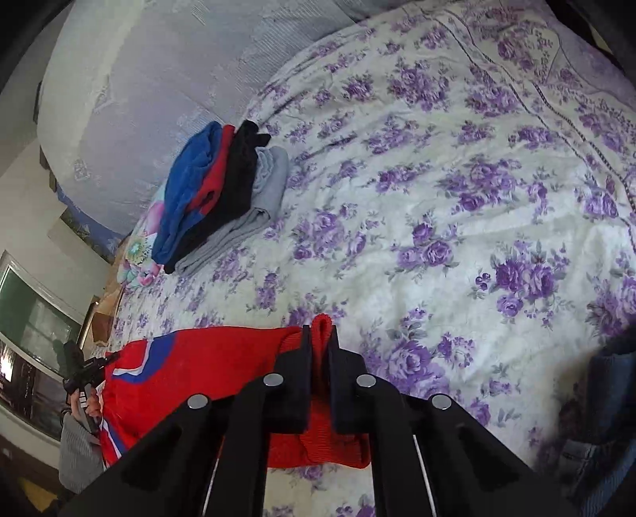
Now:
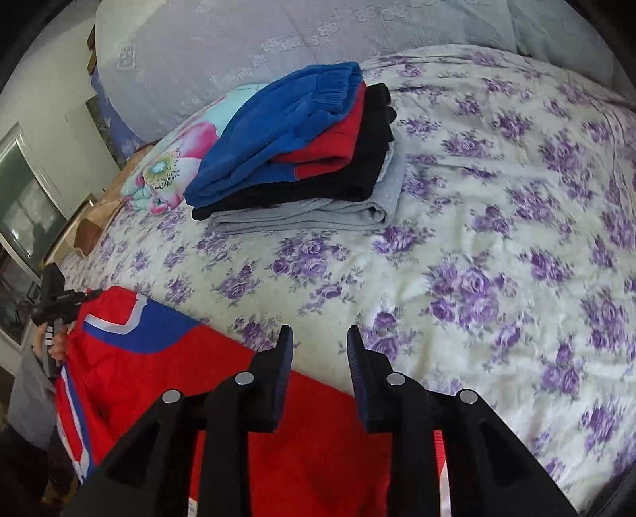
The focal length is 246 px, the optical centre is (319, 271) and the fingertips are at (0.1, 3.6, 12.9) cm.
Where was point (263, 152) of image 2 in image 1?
[177, 209]
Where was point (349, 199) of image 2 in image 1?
[243, 214]
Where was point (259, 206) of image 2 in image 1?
[199, 245]
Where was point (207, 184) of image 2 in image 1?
[162, 245]
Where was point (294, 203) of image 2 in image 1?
[215, 233]
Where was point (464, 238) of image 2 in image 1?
[319, 197]
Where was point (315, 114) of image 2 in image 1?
[193, 172]
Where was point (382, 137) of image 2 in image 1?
[242, 163]
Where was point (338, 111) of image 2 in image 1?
[208, 162]
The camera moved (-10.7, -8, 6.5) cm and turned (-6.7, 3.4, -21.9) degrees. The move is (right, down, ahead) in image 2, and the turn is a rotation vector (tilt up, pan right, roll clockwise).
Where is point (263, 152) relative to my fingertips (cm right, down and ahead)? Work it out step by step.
Match in image 1: (177, 209)
Lens distortion: too large to triangulate
Estimated depth ≈ 19.6 cm
Right of the camera ≈ -5.0 cm
Down from the camera ≈ -10.6 cm
From the fingertips = (right, down, depth) - fingertips = (-5.0, -10.6, 19.6) - (0.1, 3.6, 12.9) = (-5.1, -14.2, 6.7) cm
Is that point where the fingertips would close? no
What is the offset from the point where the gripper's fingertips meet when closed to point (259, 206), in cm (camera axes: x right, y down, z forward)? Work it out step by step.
Match in image 1: (199, 245)
Lens distortion: too large to triangulate
Estimated depth ≈ 26.8 cm
Right of the camera ≈ -6.9 cm
Down from the camera ≈ -7.3 cm
From the fingertips = (right, down, depth) - fingertips = (-6.9, -7.3, 26.8) - (0.1, 3.6, 12.9) = (-7.0, -10.9, 13.9) cm
Is that point where the fingertips would close? no
